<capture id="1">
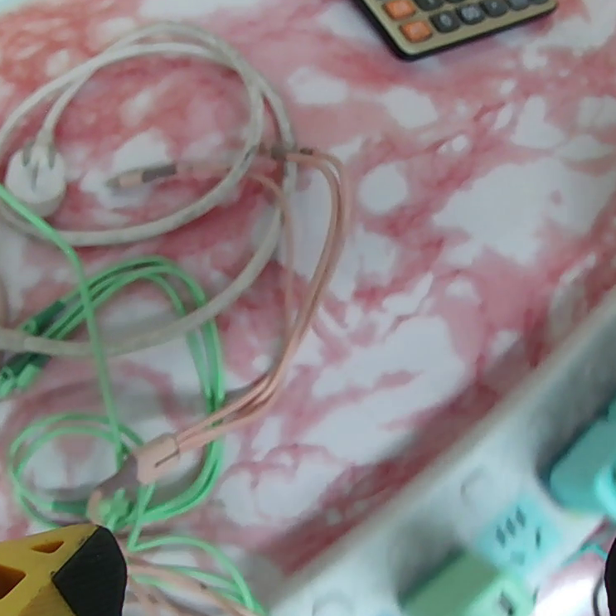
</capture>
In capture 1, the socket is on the right.
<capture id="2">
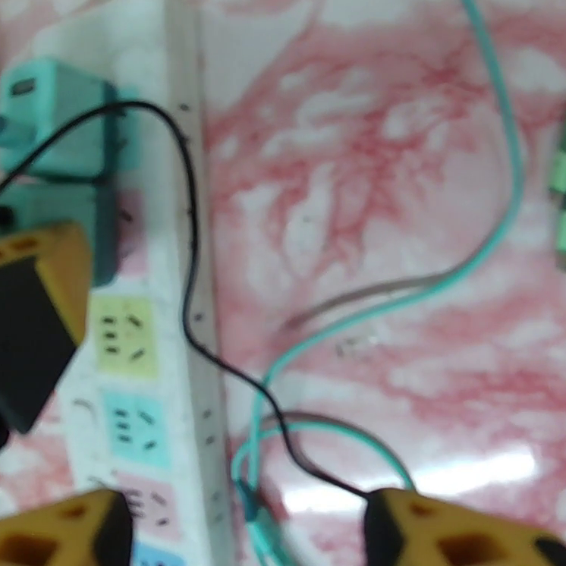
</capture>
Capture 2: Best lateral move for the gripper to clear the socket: right.
